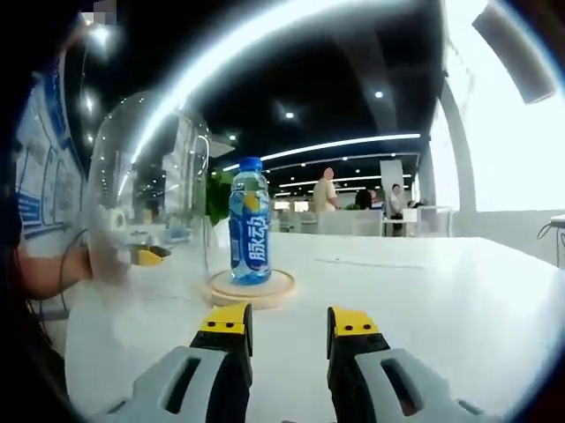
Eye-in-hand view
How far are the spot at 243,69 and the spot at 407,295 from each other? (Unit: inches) That's roughly 110.7 inches.
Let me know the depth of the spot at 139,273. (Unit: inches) About 12.1 inches from the camera.
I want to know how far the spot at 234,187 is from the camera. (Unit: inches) About 11.5 inches.
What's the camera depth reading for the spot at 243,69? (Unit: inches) Its depth is about 73.8 inches.
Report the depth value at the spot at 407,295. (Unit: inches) That's 9.1 inches.
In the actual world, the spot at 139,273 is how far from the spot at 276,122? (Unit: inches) Roughly 139.6 inches.
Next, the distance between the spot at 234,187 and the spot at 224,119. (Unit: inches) 135.5 inches
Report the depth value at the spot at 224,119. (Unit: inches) Approximately 118.3 inches.
